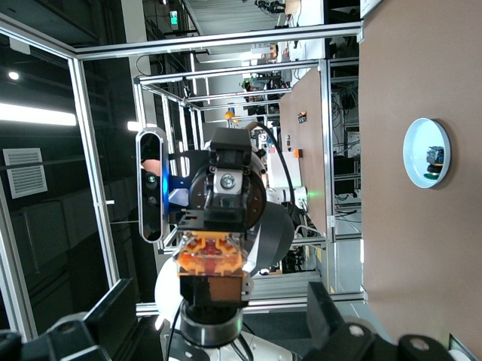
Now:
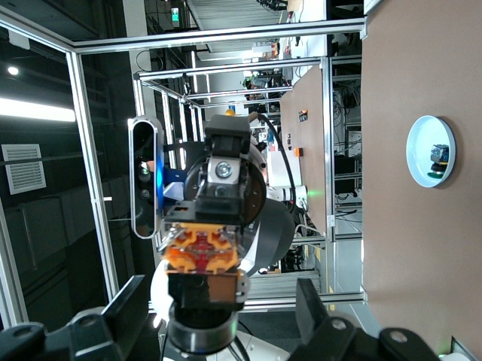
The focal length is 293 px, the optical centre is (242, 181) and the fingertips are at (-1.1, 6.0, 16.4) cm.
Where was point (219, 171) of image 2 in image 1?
[224, 182]
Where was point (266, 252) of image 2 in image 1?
[267, 253]
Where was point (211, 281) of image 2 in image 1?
[219, 281]
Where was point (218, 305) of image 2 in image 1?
[225, 303]
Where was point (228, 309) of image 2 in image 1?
[234, 307]
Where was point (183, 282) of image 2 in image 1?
[194, 283]
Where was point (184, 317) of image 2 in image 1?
[195, 314]
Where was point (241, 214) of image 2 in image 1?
[244, 222]
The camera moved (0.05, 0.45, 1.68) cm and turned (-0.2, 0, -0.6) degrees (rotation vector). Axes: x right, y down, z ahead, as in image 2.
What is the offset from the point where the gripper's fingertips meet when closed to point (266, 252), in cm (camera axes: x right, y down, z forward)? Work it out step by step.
In image 1: (267, 253)
Lens distortion: small
With the camera's turn undone = (267, 253) rotated by (0.2, 0, 0.6) degrees = (266, 252)
Shift in x = 266 - 266 = 0 px, too small to triangulate
Depth ≈ 40.2 cm
Right of the camera = (x - centre x) × depth / focal length = (266 - 242) × 40.2 / 293 = 3.3 cm
Down from the camera = (y - centre y) × depth / focal length = (252 - 181) × 40.2 / 293 = 9.7 cm
From the fingertips = (right, down, depth) - fingertips = (3.3, 9.7, 40.2) - (-1.1, 6.0, 16.4) = (4.4, 3.7, 23.8) cm
Between the fingers? no
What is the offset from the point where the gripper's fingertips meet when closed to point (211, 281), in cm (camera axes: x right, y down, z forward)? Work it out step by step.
In image 1: (219, 281)
Lens distortion: small
With the camera's turn undone = (219, 281) rotated by (0.2, 0, 0.6) degrees = (218, 280)
Shift in x = 218 - 211 = 7 px, too small to triangulate
Depth ≈ 17.8 cm
Right of the camera = (x - centre x) × depth / focal length = (211 - 242) × 17.8 / 293 = -1.9 cm
Down from the camera = (y - centre y) × depth / focal length = (281 - 181) × 17.8 / 293 = 6.1 cm
From the fingertips = (right, down, depth) - fingertips = (-1.9, 6.1, 17.8) - (-1.1, 6.0, 16.4) = (-0.8, 0.1, 1.4) cm
Between the fingers? maybe
